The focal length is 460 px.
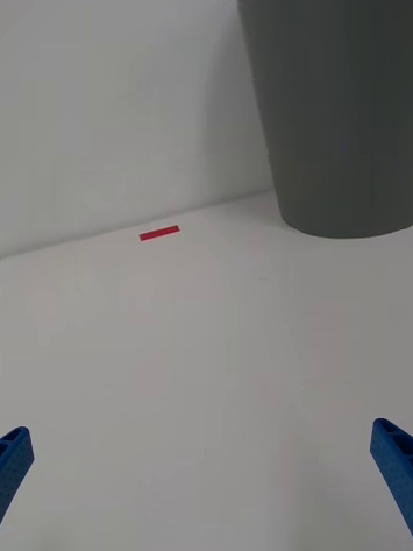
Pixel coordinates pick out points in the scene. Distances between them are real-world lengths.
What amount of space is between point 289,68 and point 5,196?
0.34m

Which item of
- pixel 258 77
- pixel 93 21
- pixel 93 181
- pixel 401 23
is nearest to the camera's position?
pixel 401 23

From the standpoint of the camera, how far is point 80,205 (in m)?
0.54

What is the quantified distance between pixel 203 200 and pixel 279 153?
15.0 cm

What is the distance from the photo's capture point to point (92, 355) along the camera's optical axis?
1.149ft

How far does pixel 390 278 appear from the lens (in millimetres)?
369

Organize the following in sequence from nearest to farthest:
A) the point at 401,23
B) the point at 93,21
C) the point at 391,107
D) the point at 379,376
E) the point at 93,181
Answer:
the point at 379,376 < the point at 401,23 < the point at 391,107 < the point at 93,21 < the point at 93,181

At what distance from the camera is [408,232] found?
43.1 cm

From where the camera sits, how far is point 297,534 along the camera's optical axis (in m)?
0.20

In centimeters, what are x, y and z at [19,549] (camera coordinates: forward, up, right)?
(21.6, -13.6, -9.3)

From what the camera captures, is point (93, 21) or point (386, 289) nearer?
point (386, 289)

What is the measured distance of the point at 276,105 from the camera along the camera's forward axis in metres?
0.41

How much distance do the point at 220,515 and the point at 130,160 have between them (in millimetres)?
412

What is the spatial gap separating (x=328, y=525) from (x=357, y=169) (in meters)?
0.30

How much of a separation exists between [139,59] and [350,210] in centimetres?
26.5

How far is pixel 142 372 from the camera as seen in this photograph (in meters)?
0.32

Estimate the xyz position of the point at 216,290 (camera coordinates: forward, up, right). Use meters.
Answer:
(0.400, -0.014, 0.009)

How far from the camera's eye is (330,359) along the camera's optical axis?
298mm

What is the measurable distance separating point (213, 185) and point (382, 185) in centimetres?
21.6

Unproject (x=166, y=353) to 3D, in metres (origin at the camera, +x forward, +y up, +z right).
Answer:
(0.336, -0.058, -0.029)

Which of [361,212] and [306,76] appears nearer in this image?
[306,76]

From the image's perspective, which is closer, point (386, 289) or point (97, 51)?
point (386, 289)

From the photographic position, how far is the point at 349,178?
409mm
